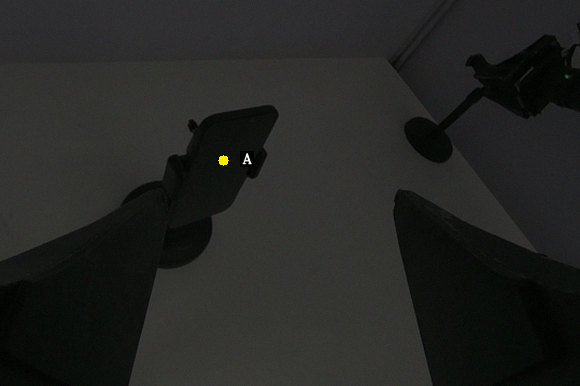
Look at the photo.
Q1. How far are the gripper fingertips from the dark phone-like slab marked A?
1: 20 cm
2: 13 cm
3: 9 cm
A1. 1

